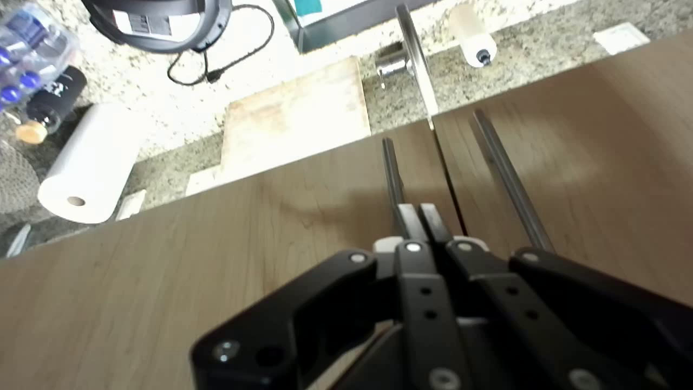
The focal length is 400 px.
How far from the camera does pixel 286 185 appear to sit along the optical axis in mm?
432

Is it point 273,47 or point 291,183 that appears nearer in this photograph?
point 291,183

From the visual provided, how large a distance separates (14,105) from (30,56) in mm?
151

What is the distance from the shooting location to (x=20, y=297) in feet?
1.634

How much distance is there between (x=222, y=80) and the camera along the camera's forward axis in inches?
41.46

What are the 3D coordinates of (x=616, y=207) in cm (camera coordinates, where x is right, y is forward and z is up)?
(19.0, 28.1, -0.8)

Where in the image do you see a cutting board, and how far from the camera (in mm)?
[298,119], 963 mm

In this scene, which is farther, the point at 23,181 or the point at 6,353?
the point at 23,181

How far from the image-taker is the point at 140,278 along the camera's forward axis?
0.435 m

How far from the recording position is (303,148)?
2.938 feet

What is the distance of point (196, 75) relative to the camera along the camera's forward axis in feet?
3.315

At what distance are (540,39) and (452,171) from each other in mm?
749

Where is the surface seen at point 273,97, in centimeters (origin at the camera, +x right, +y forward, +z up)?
(-20.1, 105.5, 26.0)

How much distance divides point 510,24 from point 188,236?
0.920 metres

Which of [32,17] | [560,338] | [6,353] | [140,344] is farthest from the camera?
[32,17]

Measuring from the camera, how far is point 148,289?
1.378ft

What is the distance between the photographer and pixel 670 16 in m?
0.832

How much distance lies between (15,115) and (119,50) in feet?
0.893
